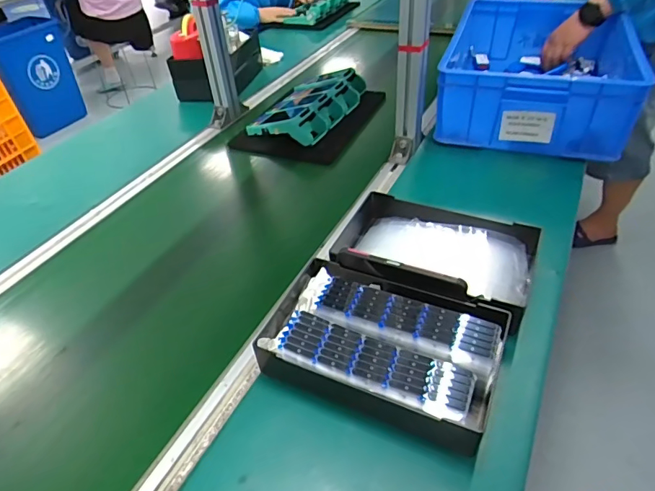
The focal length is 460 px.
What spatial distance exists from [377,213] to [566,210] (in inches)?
11.93

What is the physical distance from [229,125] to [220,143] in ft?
0.154

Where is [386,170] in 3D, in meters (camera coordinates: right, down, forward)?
(0.111, -0.142, 0.880)

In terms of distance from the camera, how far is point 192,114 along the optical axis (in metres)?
1.160

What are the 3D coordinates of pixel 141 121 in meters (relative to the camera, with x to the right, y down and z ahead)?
(-0.505, -0.337, 1.245)

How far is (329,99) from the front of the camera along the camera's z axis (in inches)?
39.92

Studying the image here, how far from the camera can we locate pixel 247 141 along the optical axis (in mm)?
997

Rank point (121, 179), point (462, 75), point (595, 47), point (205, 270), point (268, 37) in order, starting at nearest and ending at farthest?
point (205, 270) → point (462, 75) → point (121, 179) → point (595, 47) → point (268, 37)

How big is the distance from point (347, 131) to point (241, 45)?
45.1cm

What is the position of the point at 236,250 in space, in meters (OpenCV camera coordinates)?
(-0.156, 0.008, 0.789)

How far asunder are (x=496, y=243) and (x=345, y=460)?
1.164 ft

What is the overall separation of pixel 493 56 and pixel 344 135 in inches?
19.76

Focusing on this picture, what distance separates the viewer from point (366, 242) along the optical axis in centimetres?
71.2

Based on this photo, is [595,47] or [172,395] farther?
[595,47]

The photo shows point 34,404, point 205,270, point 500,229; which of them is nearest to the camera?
point 34,404

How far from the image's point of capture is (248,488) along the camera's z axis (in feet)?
1.515

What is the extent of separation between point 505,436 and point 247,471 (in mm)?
263

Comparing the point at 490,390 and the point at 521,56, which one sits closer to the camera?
the point at 490,390

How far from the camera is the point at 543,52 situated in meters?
1.118

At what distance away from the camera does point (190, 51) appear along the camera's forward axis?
109.7 cm

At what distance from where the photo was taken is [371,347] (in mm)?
506

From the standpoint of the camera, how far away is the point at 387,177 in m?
0.863

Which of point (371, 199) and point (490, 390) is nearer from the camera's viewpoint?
point (490, 390)
